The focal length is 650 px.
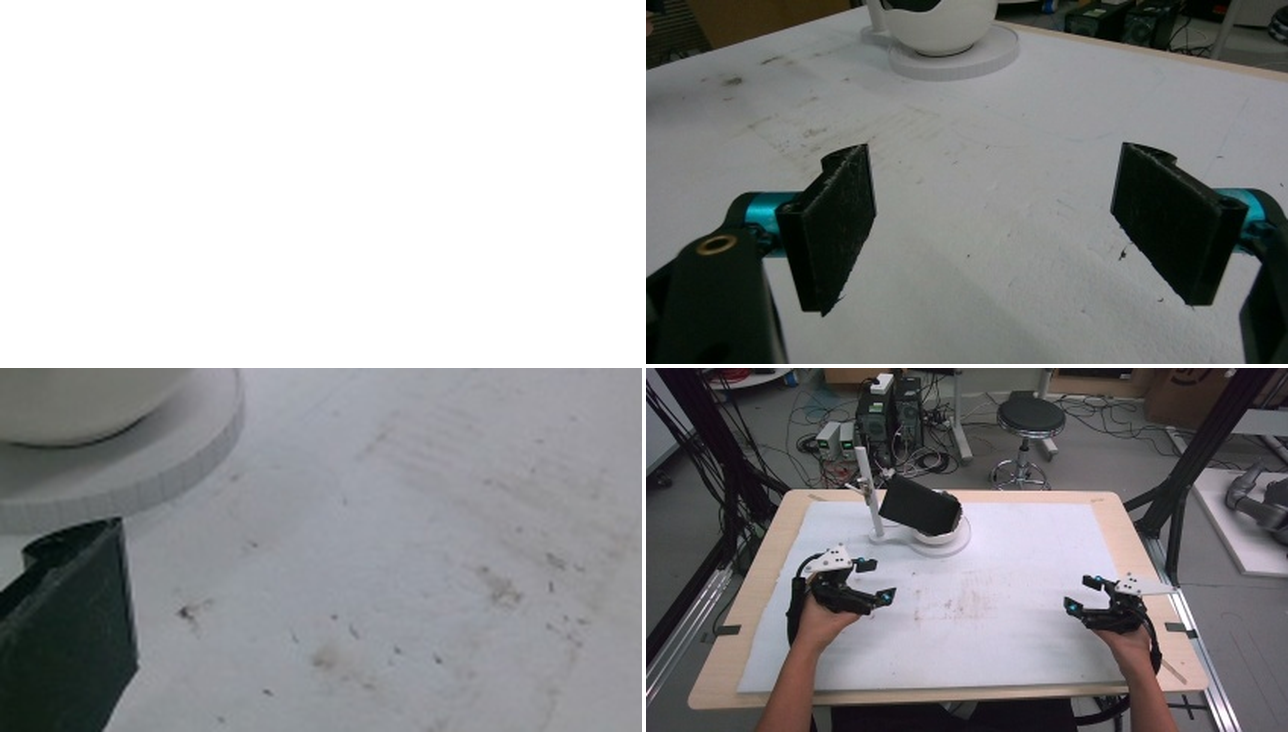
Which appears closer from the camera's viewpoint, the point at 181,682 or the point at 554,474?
the point at 181,682

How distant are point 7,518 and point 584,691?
0.703ft

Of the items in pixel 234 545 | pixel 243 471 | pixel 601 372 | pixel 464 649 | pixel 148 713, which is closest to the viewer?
pixel 148 713

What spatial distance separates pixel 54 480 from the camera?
25.1 cm

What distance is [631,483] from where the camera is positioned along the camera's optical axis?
300 mm

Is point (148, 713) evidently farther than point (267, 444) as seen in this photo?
No

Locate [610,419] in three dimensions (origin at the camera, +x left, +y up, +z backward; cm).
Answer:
(-15.3, 6.9, -33.6)

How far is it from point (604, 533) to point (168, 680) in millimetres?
187

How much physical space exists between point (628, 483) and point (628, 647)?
10.2cm

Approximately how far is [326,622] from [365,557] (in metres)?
0.04

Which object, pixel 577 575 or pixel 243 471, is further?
pixel 243 471

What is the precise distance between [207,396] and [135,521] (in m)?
0.08

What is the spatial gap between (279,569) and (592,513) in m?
0.14

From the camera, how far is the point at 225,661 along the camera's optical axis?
0.699 ft

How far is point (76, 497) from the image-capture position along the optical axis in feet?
0.81

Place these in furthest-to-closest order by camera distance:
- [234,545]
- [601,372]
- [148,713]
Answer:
1. [601,372]
2. [234,545]
3. [148,713]

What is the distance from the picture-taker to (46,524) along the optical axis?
0.811 ft

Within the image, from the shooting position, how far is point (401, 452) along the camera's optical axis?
11.88 inches

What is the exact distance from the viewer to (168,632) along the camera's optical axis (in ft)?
0.72

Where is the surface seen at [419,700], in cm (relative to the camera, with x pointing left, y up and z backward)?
(-3.2, -4.8, -20.8)

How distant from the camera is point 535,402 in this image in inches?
13.50

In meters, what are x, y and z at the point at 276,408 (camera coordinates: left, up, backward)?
(0.022, 0.070, -0.319)

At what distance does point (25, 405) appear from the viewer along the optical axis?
0.732ft
